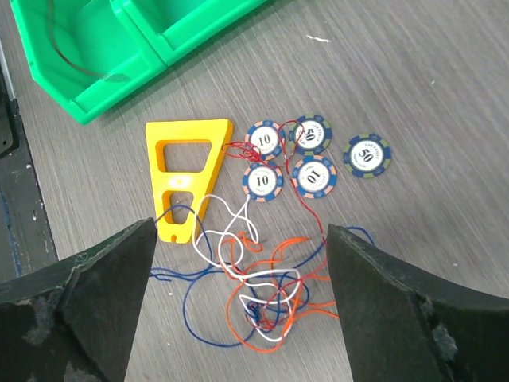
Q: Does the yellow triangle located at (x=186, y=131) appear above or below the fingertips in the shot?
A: Above.
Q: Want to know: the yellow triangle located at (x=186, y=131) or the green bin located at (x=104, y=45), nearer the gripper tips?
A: The yellow triangle.
